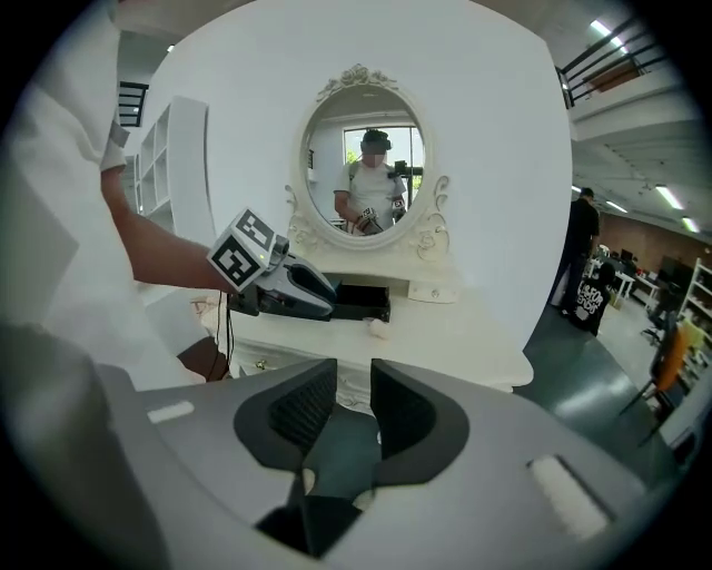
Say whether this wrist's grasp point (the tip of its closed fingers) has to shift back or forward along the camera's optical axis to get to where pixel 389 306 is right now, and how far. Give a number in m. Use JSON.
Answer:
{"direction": "forward", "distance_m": 0.359}

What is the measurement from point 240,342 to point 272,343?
0.116 metres

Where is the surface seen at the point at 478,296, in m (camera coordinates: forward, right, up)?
(0.576, 0.486, -0.061)

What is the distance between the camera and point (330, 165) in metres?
0.619

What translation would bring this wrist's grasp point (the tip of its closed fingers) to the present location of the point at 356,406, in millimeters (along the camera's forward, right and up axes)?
(345, 9, -338)

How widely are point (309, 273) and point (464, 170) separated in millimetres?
627

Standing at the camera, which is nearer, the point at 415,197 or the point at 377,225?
the point at 415,197

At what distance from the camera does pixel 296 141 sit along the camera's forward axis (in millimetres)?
548

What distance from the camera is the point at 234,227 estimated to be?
6.58 inches

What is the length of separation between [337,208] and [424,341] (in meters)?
0.603

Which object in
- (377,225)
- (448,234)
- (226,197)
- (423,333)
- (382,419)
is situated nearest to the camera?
(382,419)

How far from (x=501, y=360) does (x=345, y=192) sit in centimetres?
76.7

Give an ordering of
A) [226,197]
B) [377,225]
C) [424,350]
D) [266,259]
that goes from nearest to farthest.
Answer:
[266,259] < [424,350] < [377,225] < [226,197]

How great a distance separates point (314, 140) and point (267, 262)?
27.29 inches

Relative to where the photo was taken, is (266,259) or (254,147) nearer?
(266,259)

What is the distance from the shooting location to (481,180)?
47.0cm

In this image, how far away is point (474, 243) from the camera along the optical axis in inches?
22.15

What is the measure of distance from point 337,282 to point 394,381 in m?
0.514

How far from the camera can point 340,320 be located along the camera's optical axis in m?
0.500

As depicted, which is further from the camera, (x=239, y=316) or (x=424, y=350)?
(x=239, y=316)

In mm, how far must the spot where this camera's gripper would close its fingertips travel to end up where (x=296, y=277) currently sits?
219

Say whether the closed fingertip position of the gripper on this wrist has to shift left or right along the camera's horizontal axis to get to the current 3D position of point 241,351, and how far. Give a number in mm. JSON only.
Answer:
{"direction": "left", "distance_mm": 357}

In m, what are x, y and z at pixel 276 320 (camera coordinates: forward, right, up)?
(0.504, -0.255, -0.125)

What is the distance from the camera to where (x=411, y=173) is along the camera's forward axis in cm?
55.2

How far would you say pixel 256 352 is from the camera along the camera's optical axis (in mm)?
437

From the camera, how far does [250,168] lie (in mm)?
683

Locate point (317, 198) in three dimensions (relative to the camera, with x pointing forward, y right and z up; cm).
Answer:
(68.1, -16.7, 36.0)
